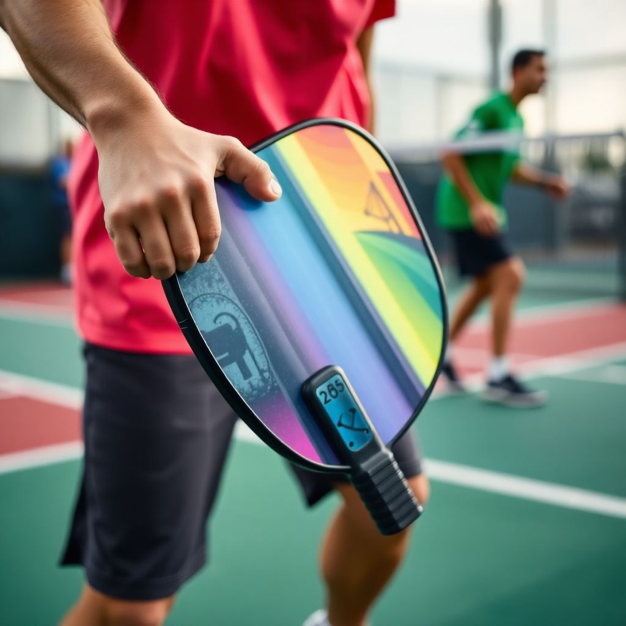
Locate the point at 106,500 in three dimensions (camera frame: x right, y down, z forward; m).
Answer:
(-0.35, 0.31, 1.45)

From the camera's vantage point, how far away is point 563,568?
267 centimetres

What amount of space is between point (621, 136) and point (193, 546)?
5.54 meters

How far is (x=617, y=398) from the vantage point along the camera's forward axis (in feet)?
16.3

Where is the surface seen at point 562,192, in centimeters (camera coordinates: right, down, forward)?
(157, -76, 546)

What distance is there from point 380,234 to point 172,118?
0.45 meters

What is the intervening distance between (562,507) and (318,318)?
232 cm

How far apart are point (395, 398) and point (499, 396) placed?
3.89 metres

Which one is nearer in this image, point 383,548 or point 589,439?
point 383,548

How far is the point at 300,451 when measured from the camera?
105cm

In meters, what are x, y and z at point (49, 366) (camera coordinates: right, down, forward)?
(-1.90, 0.39, 6.27)

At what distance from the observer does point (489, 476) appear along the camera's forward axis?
3.58m

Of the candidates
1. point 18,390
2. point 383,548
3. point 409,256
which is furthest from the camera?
point 18,390

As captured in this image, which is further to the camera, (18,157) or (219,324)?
(18,157)

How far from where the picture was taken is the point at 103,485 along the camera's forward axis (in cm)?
145

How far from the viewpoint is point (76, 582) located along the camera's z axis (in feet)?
8.78

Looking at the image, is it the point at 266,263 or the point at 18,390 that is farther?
the point at 18,390

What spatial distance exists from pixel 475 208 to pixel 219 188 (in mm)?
4104

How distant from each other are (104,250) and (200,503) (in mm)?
473

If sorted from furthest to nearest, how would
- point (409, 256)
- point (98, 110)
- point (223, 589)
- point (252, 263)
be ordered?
point (223, 589) → point (409, 256) → point (252, 263) → point (98, 110)

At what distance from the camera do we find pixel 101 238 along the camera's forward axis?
152 cm

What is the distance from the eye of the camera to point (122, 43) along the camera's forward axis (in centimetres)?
145

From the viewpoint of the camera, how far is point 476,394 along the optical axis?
5.22 metres
